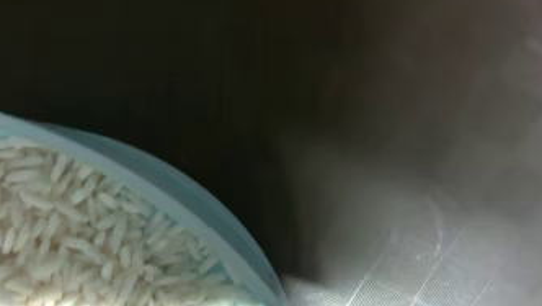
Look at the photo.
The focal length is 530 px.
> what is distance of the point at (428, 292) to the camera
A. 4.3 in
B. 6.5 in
A
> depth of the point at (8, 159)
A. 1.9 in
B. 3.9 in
B
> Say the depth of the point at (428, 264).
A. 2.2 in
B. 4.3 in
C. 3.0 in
B
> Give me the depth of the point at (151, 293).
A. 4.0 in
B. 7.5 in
A
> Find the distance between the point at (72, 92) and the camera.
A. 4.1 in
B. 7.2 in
A
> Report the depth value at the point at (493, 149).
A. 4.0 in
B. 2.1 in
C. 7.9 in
A
